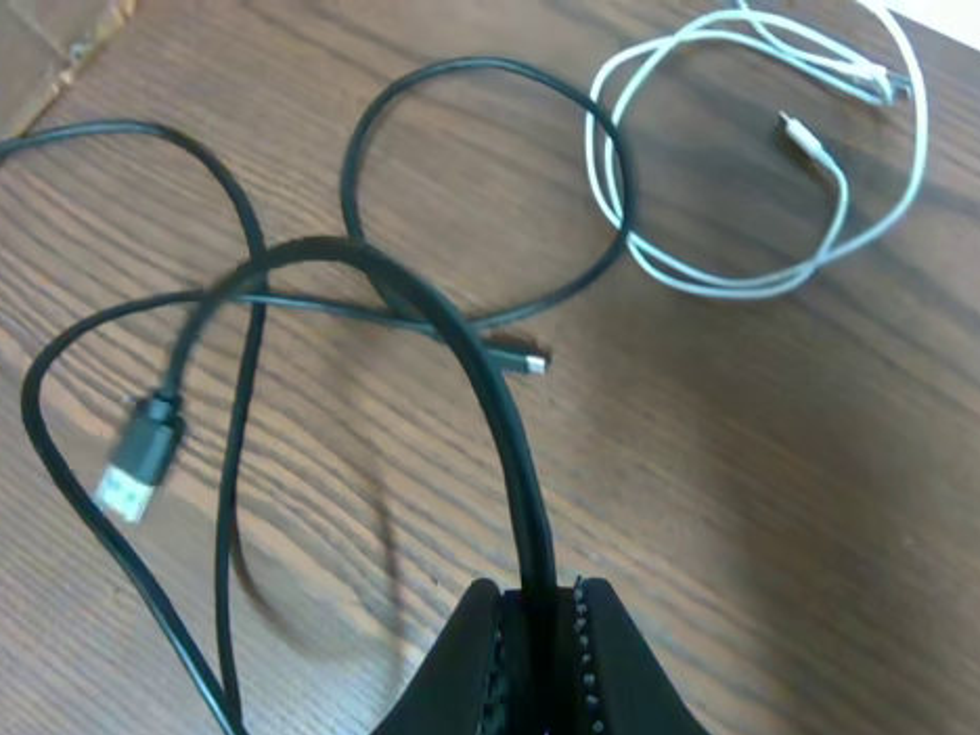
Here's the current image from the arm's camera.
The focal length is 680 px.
1. Width of the small plug at pixel (x=153, y=430) please. No need to be exact. Reply in plain English.
22 mm wide.
2. what length is the small plug at pixel (x=153, y=430)
No need to be exact. Reply in plain English.
Approximately 50 mm.
